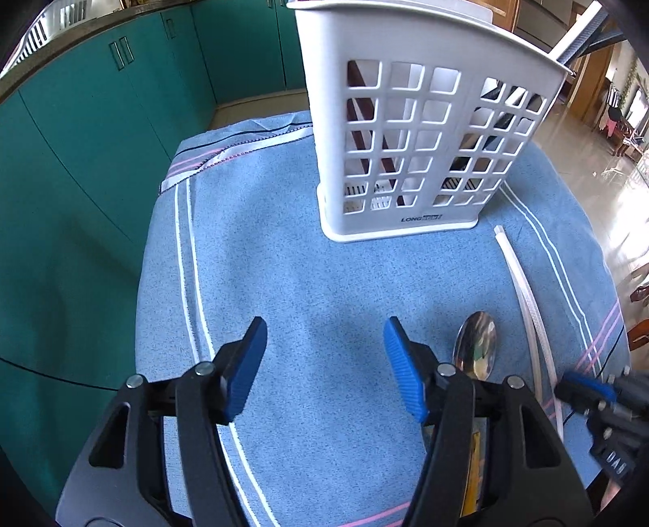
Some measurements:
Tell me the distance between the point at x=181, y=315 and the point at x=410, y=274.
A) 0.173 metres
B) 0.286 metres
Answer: A
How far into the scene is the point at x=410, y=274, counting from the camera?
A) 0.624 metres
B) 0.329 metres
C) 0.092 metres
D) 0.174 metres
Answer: D
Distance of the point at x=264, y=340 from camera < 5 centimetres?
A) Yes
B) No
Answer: B
